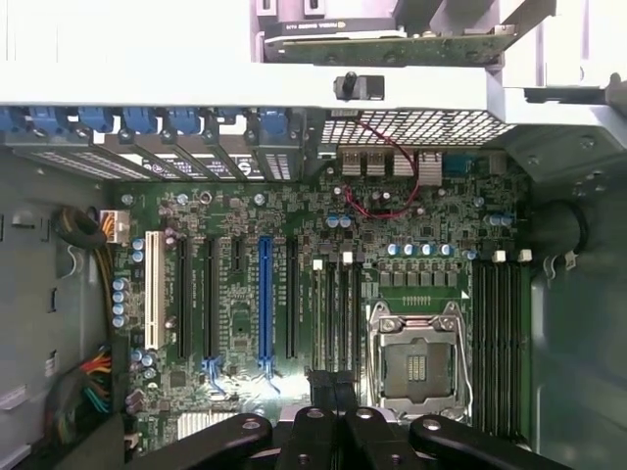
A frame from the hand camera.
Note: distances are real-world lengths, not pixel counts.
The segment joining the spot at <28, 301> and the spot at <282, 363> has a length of 0.170 m.
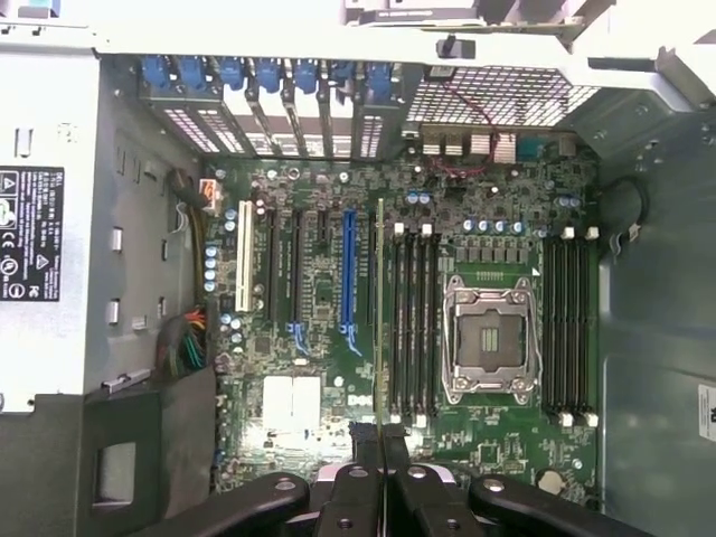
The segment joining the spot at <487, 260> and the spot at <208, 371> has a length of 0.230 m.
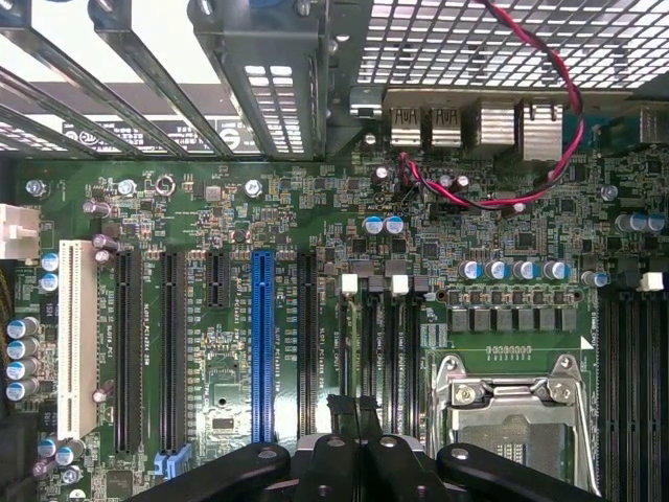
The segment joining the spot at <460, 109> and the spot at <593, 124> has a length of 0.068 m.
